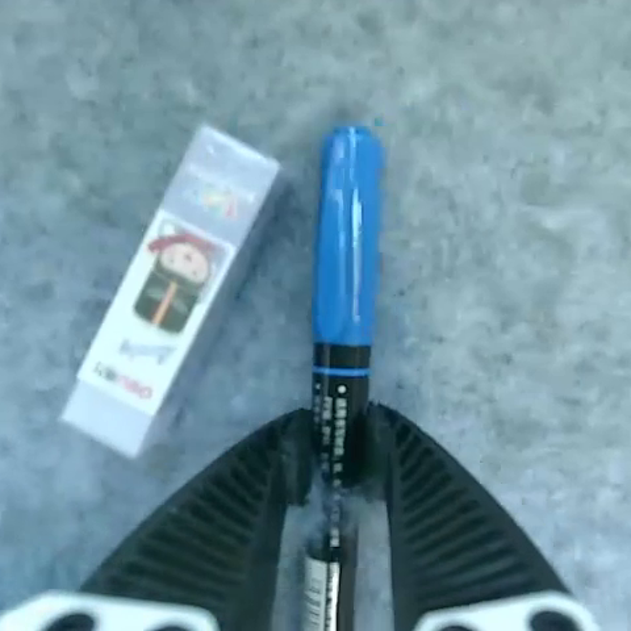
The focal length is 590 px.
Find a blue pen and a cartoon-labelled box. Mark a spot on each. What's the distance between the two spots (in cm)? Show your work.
Blue pen: pixel (351, 154), depth: about 12.1 cm
Cartoon-labelled box: pixel (188, 266), depth: about 11.9 cm
Offset across the image: about 4.0 cm
Depth offset = 12.1 - 11.9 = 0.2 cm
Distance = sqrt(offset across the image^2 + depth offset^2) = sqrt(4.0^2 + 0.2^2) = 4.0 cm
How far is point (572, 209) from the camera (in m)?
0.126
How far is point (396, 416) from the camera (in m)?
0.130
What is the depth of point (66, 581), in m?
0.139
